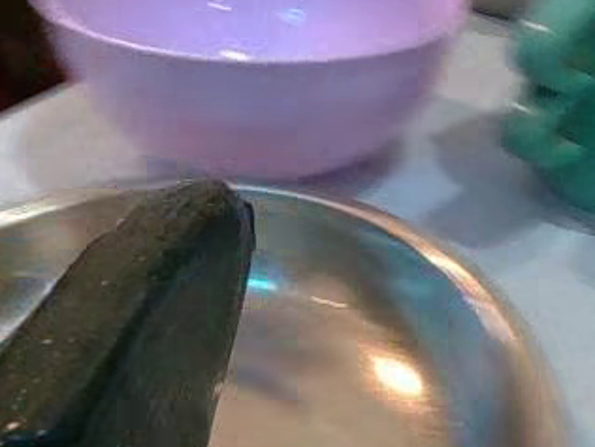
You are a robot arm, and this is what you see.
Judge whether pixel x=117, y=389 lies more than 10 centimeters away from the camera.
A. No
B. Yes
A.
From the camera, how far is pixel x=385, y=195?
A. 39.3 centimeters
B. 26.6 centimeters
B.
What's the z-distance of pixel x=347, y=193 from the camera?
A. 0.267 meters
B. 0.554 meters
A.
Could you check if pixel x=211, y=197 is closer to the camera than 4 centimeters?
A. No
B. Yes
A.
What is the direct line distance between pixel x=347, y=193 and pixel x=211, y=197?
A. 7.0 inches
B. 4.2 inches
A.
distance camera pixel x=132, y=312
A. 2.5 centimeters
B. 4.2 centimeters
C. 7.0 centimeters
C.
